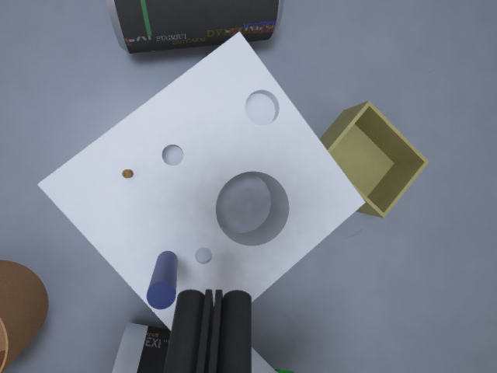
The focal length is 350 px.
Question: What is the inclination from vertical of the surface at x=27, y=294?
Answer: ~1 degree

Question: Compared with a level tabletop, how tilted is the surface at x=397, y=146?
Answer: ~90 degrees

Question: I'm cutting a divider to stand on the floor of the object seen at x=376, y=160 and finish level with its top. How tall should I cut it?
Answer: ~4 centimetres

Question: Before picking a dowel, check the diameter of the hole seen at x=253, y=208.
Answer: ~5 centimetres

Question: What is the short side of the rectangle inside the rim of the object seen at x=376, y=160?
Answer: ~5 centimetres

